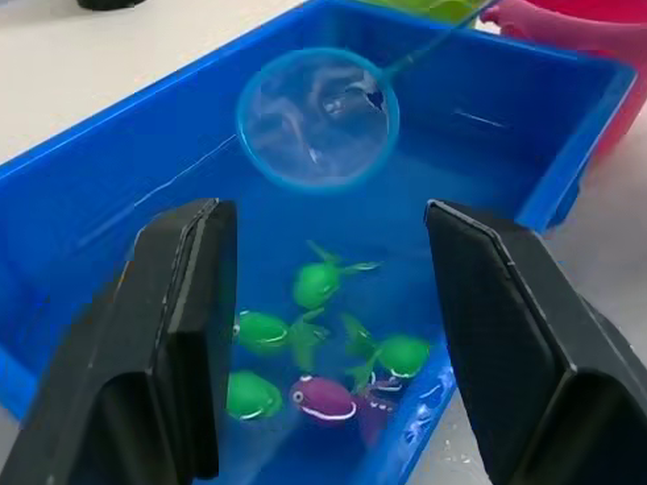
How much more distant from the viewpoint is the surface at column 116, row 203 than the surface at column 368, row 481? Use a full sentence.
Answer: Seen from the camera, the surface at column 116, row 203 lies further off than the surface at column 368, row 481 by about 137 millimeters.
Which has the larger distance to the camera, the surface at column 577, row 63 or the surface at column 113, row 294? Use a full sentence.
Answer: As for the surface at column 577, row 63 and the surface at column 113, row 294, the farther away is the surface at column 577, row 63.
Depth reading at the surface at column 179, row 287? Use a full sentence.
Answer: Along the camera's viewing axis, the surface at column 179, row 287 is 62 millimeters out.
